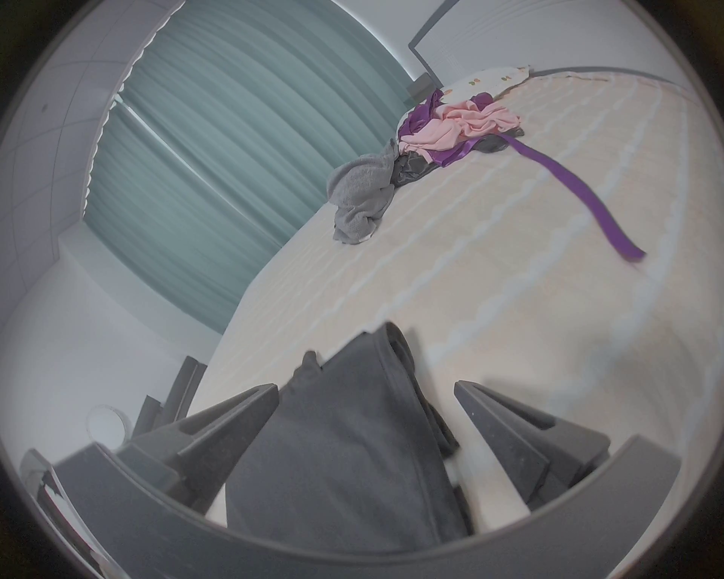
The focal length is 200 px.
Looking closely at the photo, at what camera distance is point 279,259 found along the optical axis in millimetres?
1064

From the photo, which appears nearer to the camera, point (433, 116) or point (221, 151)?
point (433, 116)

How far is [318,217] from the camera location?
1.01 metres

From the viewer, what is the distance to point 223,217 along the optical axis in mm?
1431

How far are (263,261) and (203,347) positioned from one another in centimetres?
140.2

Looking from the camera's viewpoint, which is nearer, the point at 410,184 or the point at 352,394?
the point at 352,394

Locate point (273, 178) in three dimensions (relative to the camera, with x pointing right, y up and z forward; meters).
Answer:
(-0.689, 0.871, 1.325)

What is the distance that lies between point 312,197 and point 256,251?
0.73m

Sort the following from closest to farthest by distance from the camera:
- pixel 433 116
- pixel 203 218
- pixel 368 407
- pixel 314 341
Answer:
pixel 368 407, pixel 314 341, pixel 433 116, pixel 203 218

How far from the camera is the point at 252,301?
0.88m

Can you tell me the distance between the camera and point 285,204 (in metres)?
1.47

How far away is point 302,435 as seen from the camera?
150 mm

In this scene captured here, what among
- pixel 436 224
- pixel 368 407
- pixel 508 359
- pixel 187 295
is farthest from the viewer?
pixel 187 295

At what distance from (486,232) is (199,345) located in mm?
2815

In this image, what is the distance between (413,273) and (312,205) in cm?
153.4

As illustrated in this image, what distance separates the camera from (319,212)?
108.5 centimetres

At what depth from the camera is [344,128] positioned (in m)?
1.18

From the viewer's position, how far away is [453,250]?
0.618 feet

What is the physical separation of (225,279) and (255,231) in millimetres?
696

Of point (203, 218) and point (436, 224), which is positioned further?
point (203, 218)

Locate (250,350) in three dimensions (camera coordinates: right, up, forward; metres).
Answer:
(-0.284, -0.154, 0.449)

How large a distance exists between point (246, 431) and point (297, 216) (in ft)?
5.57

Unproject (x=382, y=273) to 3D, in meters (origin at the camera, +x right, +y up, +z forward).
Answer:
(0.027, 0.021, 0.253)
